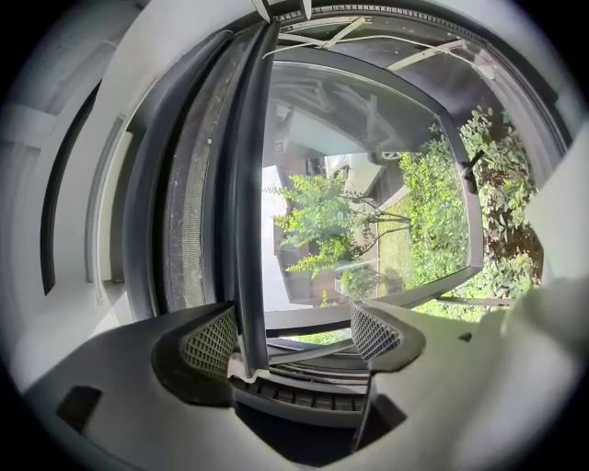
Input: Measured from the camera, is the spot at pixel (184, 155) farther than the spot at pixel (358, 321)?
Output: yes
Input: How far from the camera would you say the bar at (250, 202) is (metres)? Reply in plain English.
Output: The camera sees the bar at (250, 202) at a depth of 0.097 m.
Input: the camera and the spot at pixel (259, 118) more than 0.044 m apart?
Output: yes
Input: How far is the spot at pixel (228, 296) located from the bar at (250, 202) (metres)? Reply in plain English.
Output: The segment joining the spot at pixel (228, 296) and the bar at (250, 202) has a length of 0.076 m.
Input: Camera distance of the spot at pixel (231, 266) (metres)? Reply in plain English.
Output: Relative to the camera, the spot at pixel (231, 266) sits at a depth of 0.097 m.
